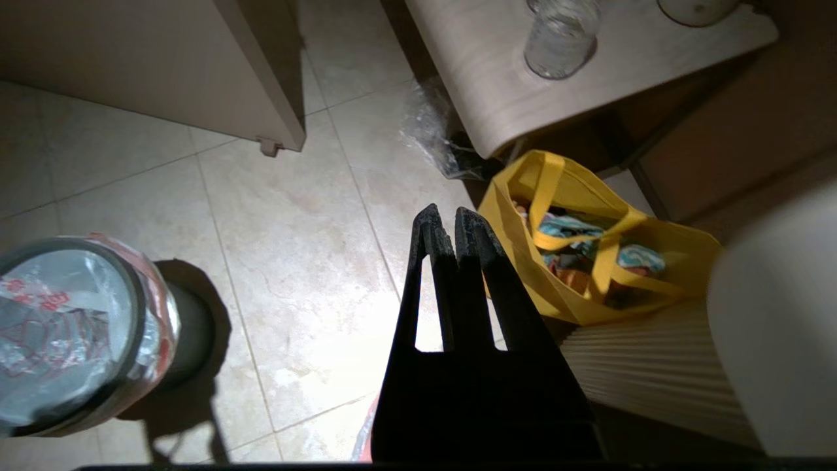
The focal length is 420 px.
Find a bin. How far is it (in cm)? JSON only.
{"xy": [133, 307], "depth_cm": 57.1}
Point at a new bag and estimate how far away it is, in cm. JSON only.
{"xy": [59, 328], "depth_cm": 61.0}
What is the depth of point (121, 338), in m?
0.563
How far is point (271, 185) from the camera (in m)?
0.907
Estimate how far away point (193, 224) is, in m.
0.885
